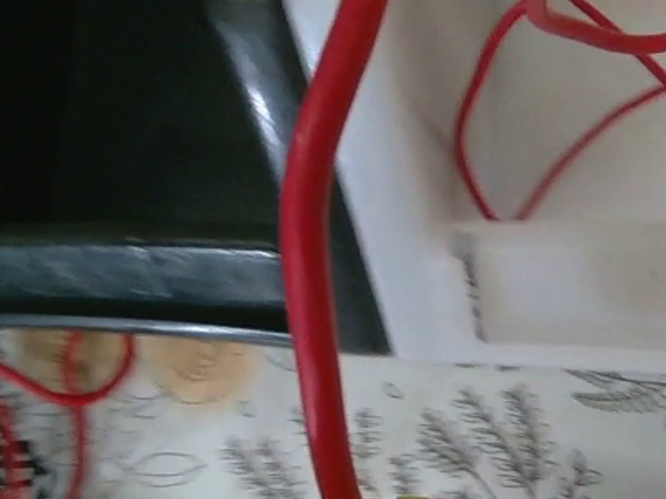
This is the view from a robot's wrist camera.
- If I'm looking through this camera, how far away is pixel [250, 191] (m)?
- About 0.165 metres
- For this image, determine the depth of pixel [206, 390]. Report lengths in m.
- About 0.162 metres
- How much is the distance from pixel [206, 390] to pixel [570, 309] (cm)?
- About 10.0 centimetres
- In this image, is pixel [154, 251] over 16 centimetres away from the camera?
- No
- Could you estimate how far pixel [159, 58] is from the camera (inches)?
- About 7.2 inches
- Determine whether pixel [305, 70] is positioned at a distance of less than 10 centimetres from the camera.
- Yes
